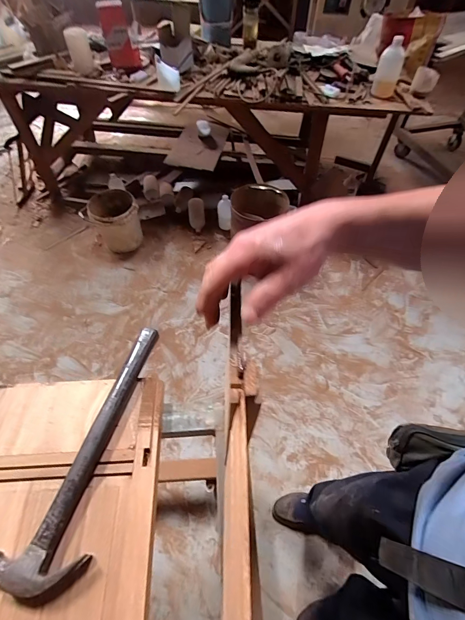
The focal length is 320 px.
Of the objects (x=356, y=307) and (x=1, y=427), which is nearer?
(x=1, y=427)

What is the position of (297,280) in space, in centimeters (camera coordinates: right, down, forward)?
(5.6, -2.5, 27.4)

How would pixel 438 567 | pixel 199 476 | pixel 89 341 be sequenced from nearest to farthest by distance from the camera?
pixel 438 567 → pixel 199 476 → pixel 89 341

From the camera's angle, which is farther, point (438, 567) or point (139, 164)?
point (139, 164)

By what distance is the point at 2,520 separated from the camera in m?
0.46

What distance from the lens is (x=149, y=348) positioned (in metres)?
0.62

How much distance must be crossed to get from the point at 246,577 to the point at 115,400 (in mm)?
403

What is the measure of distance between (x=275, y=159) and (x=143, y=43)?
85.7cm

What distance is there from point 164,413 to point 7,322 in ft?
4.33

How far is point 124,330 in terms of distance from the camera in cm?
151.1

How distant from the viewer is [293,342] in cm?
148.7

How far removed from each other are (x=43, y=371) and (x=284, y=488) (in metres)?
1.11

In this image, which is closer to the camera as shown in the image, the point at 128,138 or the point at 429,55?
the point at 429,55

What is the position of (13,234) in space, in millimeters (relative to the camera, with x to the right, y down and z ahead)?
(-1246, -428, 1801)

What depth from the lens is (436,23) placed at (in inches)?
54.66

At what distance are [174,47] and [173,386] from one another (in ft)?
4.78

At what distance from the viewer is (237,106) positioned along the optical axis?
1419mm

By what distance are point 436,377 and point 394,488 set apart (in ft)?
3.58

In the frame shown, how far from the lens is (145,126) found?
214.2 cm

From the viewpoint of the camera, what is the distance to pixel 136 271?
170.3 cm

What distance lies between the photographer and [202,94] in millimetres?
1355

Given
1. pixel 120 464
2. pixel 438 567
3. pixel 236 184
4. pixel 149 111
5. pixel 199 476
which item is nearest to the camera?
pixel 438 567

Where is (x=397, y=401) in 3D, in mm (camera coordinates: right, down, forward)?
(686, 380, 1313)
